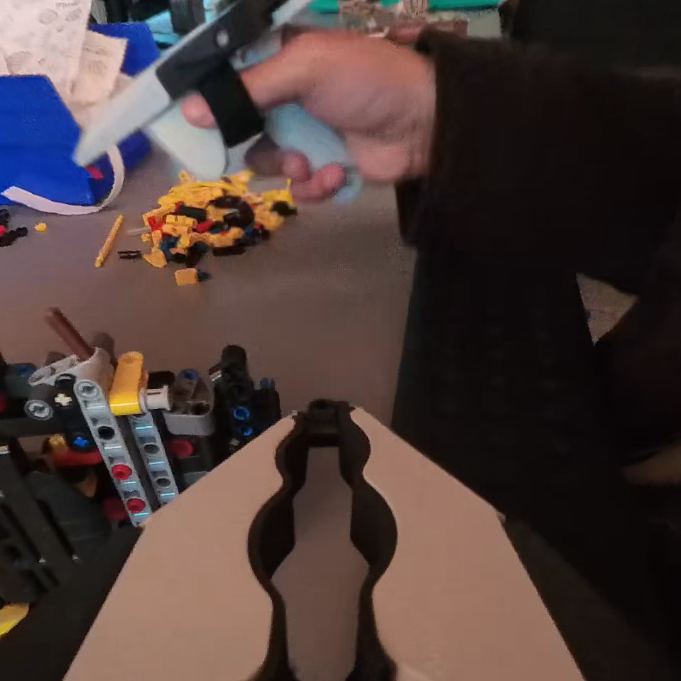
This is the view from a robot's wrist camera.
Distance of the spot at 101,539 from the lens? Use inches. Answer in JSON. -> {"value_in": 6.6}
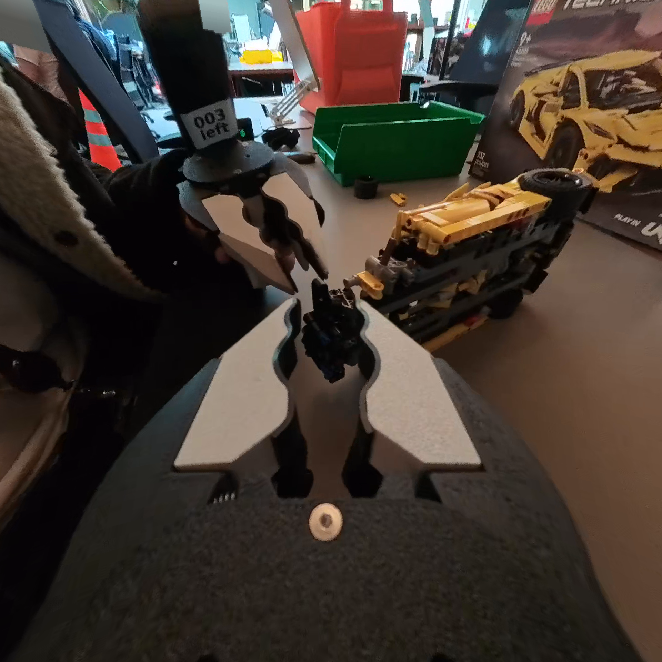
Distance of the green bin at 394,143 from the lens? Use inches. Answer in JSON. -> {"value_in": 20.2}
